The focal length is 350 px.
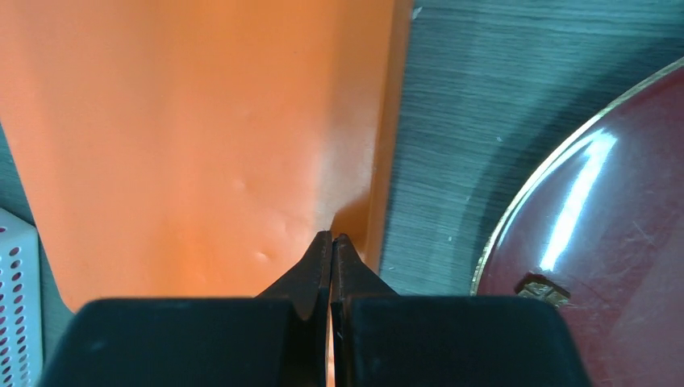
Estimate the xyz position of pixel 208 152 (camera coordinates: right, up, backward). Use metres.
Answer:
(-0.059, 0.020, -0.158)

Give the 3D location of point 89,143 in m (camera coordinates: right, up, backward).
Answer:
(-0.126, 0.027, -0.175)

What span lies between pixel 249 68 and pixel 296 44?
22mm

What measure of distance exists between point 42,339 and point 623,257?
54.4cm

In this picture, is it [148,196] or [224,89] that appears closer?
[224,89]

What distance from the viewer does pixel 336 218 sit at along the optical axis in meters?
0.150

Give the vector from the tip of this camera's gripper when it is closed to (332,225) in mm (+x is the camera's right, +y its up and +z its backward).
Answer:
(1, 6, -2)

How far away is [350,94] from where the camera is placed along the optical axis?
5.13 inches

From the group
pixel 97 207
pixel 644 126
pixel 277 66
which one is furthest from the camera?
pixel 97 207

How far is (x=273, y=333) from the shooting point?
35mm

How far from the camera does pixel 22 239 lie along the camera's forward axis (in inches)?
12.16

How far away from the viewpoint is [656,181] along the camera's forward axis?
0.163 metres

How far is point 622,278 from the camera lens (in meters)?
0.182

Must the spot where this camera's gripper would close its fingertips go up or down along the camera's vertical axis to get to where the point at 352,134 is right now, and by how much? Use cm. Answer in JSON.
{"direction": "up", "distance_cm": 4.3}

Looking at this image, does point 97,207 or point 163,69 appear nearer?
point 163,69

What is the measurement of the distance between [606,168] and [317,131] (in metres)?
0.141

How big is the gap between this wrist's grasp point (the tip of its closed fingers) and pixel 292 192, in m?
0.027

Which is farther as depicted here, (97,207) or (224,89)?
(97,207)

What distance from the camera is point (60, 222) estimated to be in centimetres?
20.0

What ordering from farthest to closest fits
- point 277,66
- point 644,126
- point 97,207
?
point 97,207 → point 644,126 → point 277,66

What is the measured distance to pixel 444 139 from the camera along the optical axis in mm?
188

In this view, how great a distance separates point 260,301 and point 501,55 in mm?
177

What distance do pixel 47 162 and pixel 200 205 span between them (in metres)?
0.094

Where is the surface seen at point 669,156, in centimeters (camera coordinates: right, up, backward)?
(15.2, 1.9, -15.8)

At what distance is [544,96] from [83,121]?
226 mm

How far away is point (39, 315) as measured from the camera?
0.368 metres

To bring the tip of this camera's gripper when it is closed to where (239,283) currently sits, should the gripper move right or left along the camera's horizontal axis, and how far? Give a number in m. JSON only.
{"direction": "left", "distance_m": 0.047}
